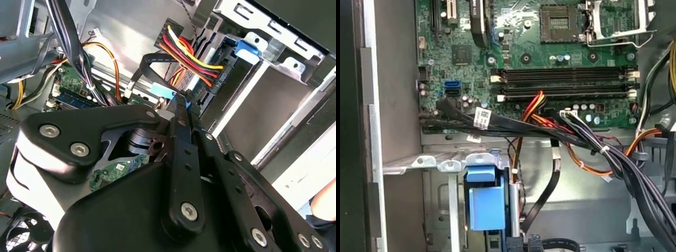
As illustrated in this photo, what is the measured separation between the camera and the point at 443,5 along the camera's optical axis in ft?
0.991

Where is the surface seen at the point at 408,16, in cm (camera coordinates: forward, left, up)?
(28.5, 10.3, 11.3)

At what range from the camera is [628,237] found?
1.065 ft

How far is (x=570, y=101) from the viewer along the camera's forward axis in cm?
30.5

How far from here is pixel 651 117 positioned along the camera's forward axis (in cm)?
31.7

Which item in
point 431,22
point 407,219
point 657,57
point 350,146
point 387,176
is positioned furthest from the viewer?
point 657,57

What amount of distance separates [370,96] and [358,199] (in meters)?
0.058

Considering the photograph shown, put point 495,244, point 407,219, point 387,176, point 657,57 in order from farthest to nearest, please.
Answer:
point 657,57 > point 407,219 > point 387,176 > point 495,244

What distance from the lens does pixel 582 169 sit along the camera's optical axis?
32.5 cm

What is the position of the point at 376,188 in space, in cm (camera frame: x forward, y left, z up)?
(15.3, 7.5, -3.6)

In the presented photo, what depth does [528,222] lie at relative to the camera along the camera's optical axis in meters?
0.276

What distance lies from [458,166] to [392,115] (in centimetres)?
9.9

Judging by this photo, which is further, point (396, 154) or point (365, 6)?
point (396, 154)

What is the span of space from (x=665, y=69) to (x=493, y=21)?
0.203 meters

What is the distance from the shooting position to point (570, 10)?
0.307 m

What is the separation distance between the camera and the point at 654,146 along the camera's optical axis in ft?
0.892

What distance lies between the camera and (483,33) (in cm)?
24.4

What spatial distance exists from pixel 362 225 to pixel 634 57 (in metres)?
0.303

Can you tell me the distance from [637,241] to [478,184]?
251 mm

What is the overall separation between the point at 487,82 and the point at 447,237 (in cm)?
18.6

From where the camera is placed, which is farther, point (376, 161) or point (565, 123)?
point (565, 123)

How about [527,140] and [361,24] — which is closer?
[361,24]

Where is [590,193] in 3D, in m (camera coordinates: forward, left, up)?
(0.325, -0.099, -0.081)
